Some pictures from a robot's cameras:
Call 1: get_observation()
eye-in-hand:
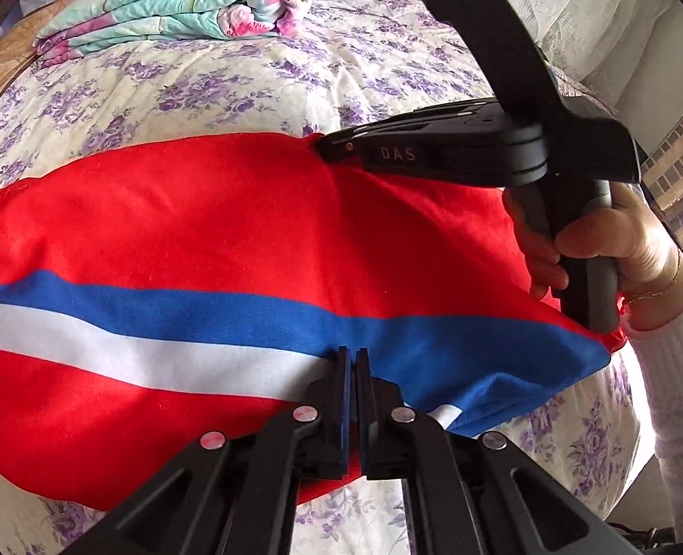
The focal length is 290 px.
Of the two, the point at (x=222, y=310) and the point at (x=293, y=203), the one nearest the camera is the point at (x=222, y=310).
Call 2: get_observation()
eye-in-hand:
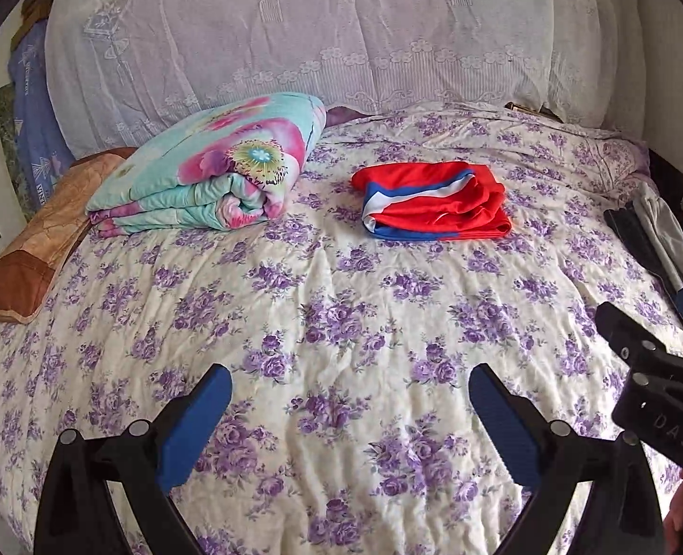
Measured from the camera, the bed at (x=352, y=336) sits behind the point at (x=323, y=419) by 0.06 m.
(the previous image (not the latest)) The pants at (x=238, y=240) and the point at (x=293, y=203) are 0.03 m apart.
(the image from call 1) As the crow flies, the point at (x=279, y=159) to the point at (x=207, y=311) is 0.09 m.
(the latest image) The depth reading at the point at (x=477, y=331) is 0.28 m.
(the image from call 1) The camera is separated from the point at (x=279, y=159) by 0.14 m.
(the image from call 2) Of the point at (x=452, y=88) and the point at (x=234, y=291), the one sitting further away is the point at (x=452, y=88).
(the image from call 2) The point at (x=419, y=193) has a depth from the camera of 0.42 m.
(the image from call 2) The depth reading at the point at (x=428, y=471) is 0.18 m.
